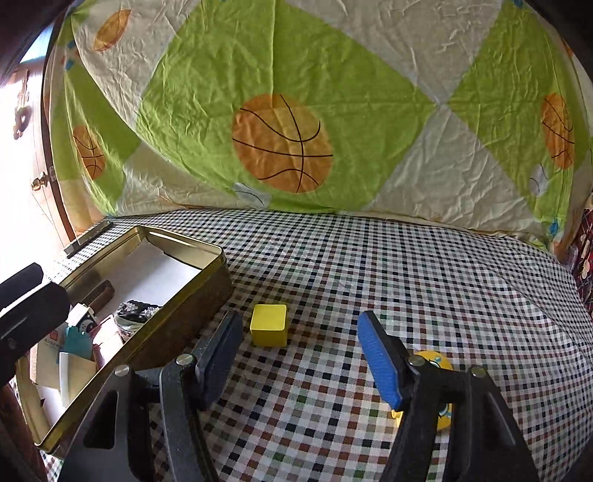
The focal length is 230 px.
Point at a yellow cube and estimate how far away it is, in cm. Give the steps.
Location: (270, 328)
Edge pixels: (249, 326), (288, 326)
Apparent size = 288 - 249 = 39 px
True size ≈ 3.2 cm
Depth = focal length × true size / apparent size = 230 × 3.2 / 39 = 18.9 cm
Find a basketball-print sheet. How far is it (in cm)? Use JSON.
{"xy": [281, 144], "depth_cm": 30.6}
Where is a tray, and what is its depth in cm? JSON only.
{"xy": [185, 307], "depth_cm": 17.3}
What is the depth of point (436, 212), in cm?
32.3
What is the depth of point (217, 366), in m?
0.07
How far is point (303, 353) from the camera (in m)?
0.18
